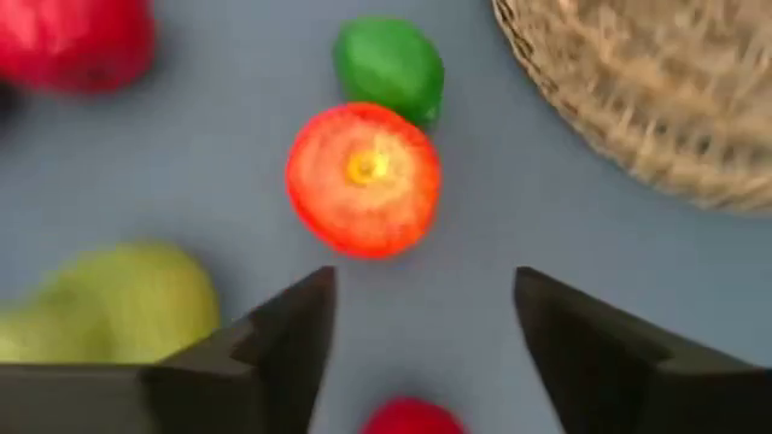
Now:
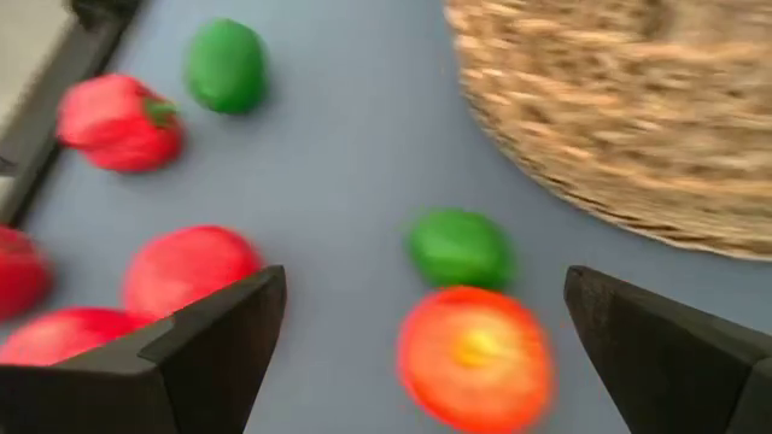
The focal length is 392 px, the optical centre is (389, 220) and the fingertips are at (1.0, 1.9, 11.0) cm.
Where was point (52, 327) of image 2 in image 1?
out of view
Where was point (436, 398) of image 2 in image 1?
[310, 207]
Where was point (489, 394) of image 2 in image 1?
[366, 216]
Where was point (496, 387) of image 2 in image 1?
[375, 211]
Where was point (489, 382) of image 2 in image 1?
[369, 204]
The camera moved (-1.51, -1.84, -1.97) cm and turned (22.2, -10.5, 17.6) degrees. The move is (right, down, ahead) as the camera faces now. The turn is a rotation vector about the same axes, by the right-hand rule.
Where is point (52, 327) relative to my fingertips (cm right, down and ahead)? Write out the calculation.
In image 1: out of view, so can't triangulate
Depth by eye ≈ 21.7 cm
Right of the camera ≈ -18.9 cm
Down from the camera ≈ 6.0 cm
Offset = (right, down, depth) − fingertips = (-18.9, 6.0, 21.7) − (1.0, 1.9, 11.0) = (-19.9, 4.1, 10.7) cm
If I closed now, would that point be between the fingertips? no
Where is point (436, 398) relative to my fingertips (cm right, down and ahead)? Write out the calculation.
In image 1: (310, 207)
Lens distortion: small
With the camera's turn undone = (310, 207) rotated by (-22.2, 10.5, -17.6) degrees = (404, 377)
Shift in x = 404 − 436 = -32 px
Pixels from centre = 404 − 389 = 15 px
Depth = (focal length × move right − pixels from centre × move ahead) / shift = (392 × (-1.51) − 15 × (-1.97)) / (-32) = (-591.92 − (-29.55)) / (-32) = -562.37 / (-32) = 17.6 cm
Right of the camera = (x − centre x) × depth / focal length = (436 − 389) × 17.6 / 392 = 2.1 cm
Down from the camera = (y − centre y) × depth / focal length = (398 − 220) × 17.6 / 392 = 8.0 cm
Offset = (right, down, depth) − fingertips = (2.1, 8.0, 17.6) − (1.0, 1.9, 11.0) = (1.1, 6.1, 6.6) cm
If I closed now, would that point be between the fingertips? no
